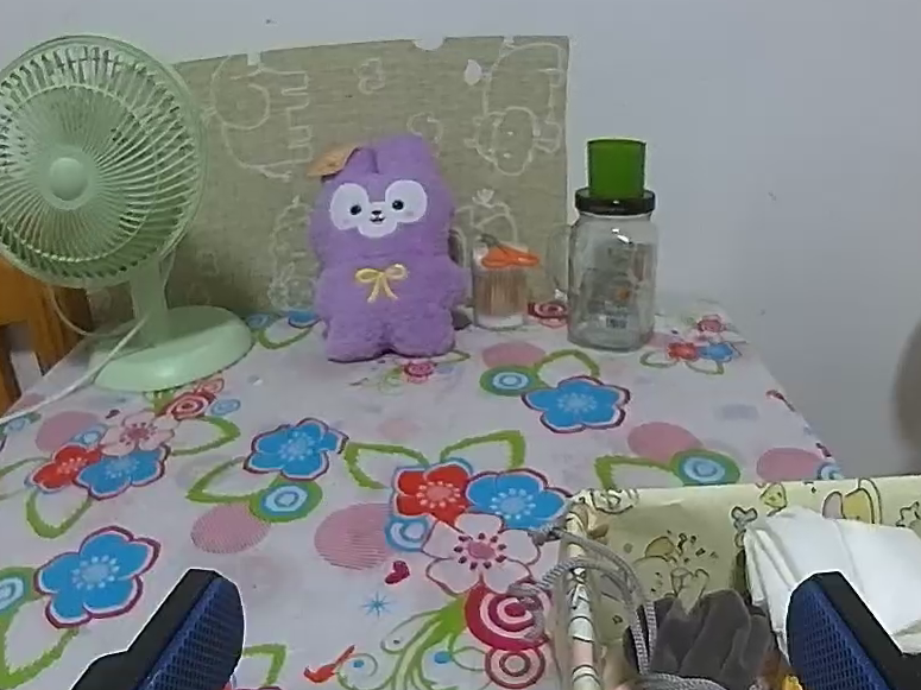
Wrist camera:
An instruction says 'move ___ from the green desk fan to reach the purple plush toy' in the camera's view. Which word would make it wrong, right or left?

left

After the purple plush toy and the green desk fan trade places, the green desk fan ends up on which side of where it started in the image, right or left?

right

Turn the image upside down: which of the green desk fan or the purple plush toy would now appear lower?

the green desk fan

